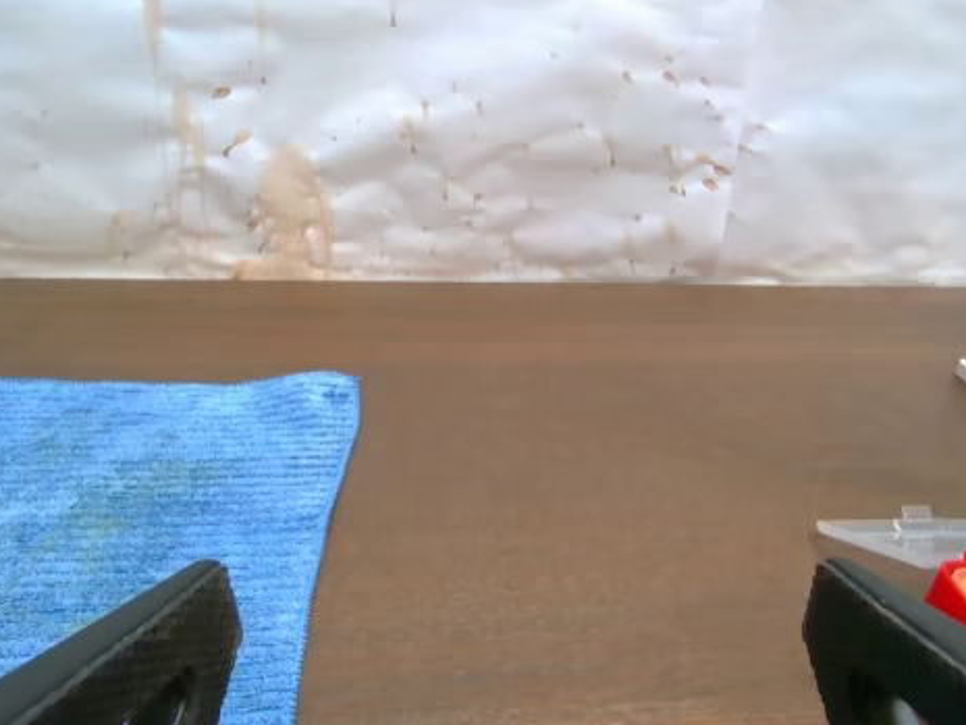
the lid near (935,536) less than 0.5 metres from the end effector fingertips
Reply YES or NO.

YES.

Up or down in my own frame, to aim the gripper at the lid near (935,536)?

Down.

